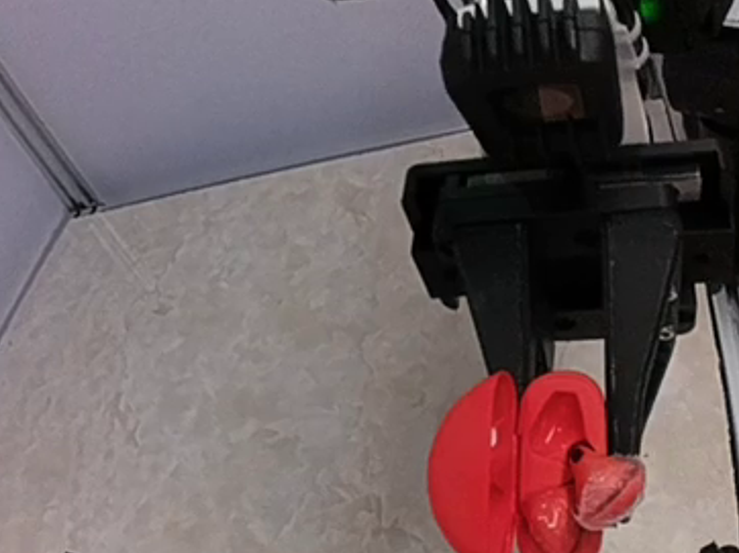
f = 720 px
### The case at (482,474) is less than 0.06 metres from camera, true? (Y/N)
N

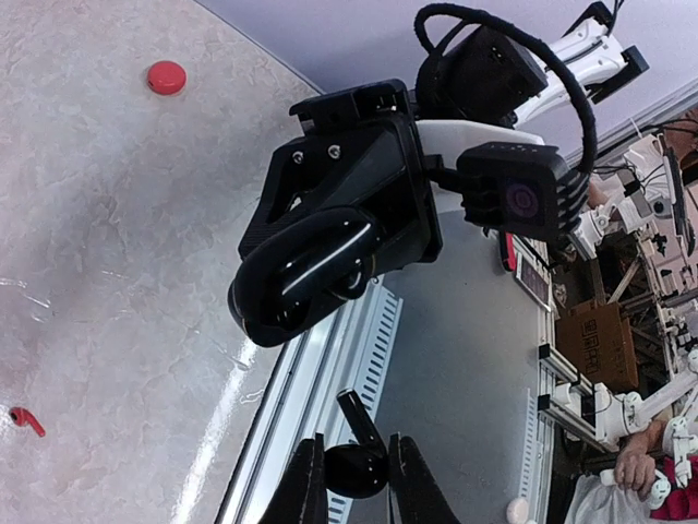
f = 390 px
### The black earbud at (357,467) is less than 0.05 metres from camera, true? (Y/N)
N

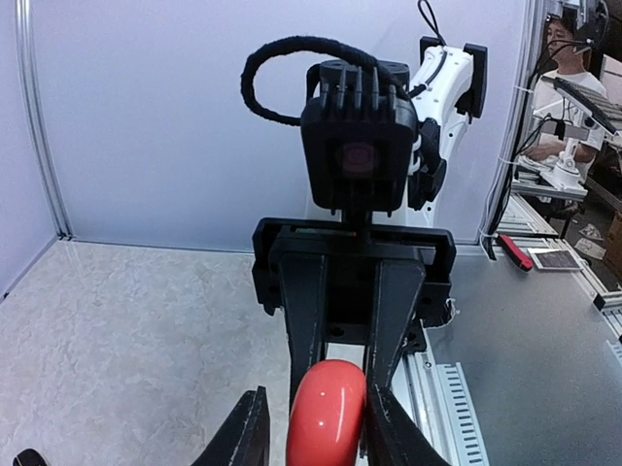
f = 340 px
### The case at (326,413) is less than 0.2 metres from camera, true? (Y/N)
Y

